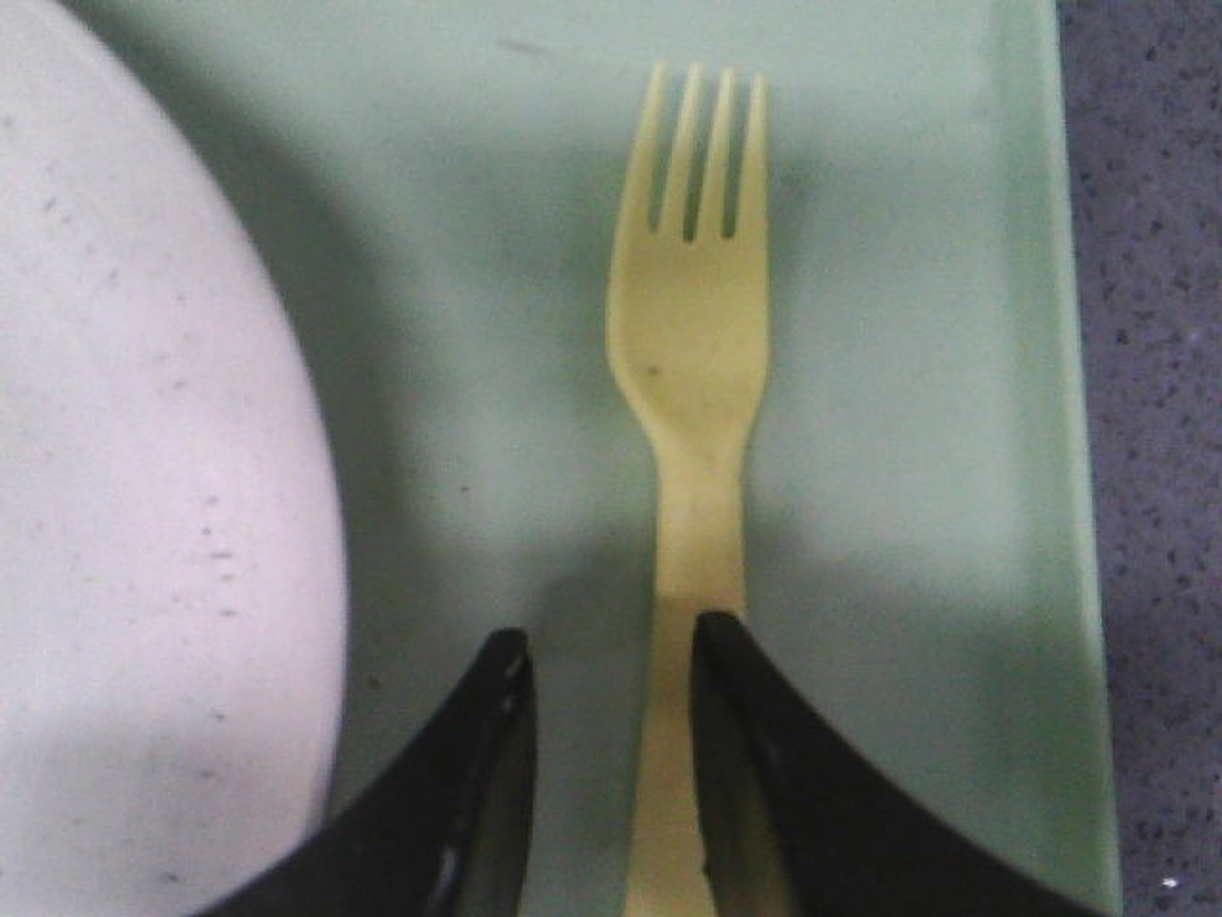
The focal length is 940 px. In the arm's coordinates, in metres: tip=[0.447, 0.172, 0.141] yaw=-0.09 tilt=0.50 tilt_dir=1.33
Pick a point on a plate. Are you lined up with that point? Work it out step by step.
Plate: pixel (172, 574)
Going straight down, the gripper lands at: (616, 674)
Offset right in the image ≈ -0.062 m
Offset up in the image ≈ 0.017 m
Image right, in the arm's axes = (cos(yaw), sin(yaw)) = (cos(-0.09), sin(-0.09)) = (0.996, -0.090)
Image up, in the arm's axes = (-sin(yaw), cos(yaw)) = (0.090, 0.996)
Move = offset right × image right + offset up × image up = -0.062 × (0.996, -0.090) + 0.017 × (0.090, 0.996) = (-0.060, 0.023) m
Target = tip + move = (0.447, 0.172) + (-0.060, 0.023) = (0.387, 0.195) m
Distance to move = √((-0.060)² + 0.023²) = 0.064 m
Lined up (within 0.02 m)? 0.064 ≥ 0.02, so no
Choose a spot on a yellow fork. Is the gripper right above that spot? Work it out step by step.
Yellow fork: pixel (690, 285)
Going straight down, the gripper lands at: (616, 674)
Offset right in the image ≈ 0.013 m
Offset up in the image ≈ 0.058 m
Image right, in the arm's axes = (cos(yaw), sin(yaw)) = (cos(-0.09), sin(-0.09)) = (0.996, -0.090)
Image up, in the arm's axes = (-sin(yaw), cos(yaw)) = (0.090, 0.996)
Move = offset right × image right + offset up × image up = 0.013 × (0.996, -0.090) + 0.058 × (0.090, 0.996) = (0.018, 0.057) m
Target = tip + move = (0.447, 0.172) + (0.018, 0.057) = (0.465, 0.229) m
Distance to move = √(0.018² + 0.057²) = 0.060 m
Lined up (within 0.02 m)? 0.060 ≥ 0.02, so no
